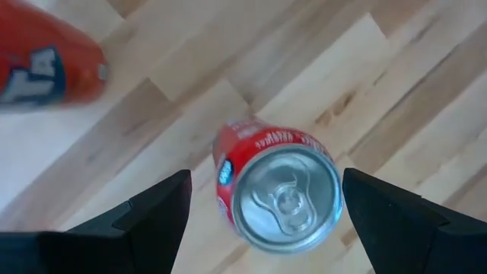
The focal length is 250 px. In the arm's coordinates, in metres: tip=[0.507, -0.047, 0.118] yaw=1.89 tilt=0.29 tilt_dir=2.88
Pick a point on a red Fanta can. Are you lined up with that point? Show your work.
Red Fanta can: pixel (53, 63)
Where the gripper would land: (265, 179)
Gap right in the picture ≈ -0.110 m
Gap up in the picture ≈ 0.059 m
Picture right, in the arm's axes = (cos(yaw), sin(yaw)) = (cos(1.89), sin(1.89)) = (-0.314, 0.949)
Picture up, in the arm's axes = (-sin(yaw), cos(yaw)) = (-0.949, -0.314)
Move = gap right · picture right + gap up · picture up = -0.110 · (-0.314, 0.949) + 0.059 · (-0.949, -0.314) = (-0.021, -0.123) m
Target = tip + move = (0.507, -0.047) + (-0.021, -0.123) = (0.486, -0.170) m
Distance to move = √((-0.021)² + (-0.123)²) = 0.125 m
Lined up (within 0.02 m)? 0.125 ≥ 0.02, so no
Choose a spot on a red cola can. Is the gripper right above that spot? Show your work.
Red cola can: pixel (279, 191)
Where the gripper would land: (265, 179)
Gap right in the picture ≈ 0.006 m
Gap up in the picture ≈ -0.006 m
Picture right, in the arm's axes = (cos(yaw), sin(yaw)) = (cos(1.89), sin(1.89)) = (-0.314, 0.949)
Picture up, in the arm's axes = (-sin(yaw), cos(yaw)) = (-0.949, -0.314)
Move = gap right · picture right + gap up · picture up = 0.006 · (-0.314, 0.949) + (-0.006) · (-0.949, -0.314) = (0.004, 0.008) m
Target = tip + move = (0.507, -0.047) + (0.004, 0.008) = (0.511, -0.039) m
Distance to move = √(0.004² + 0.008²) = 0.009 m
Lined up (within 0.02 m)? 0.009 < 0.02, so yes
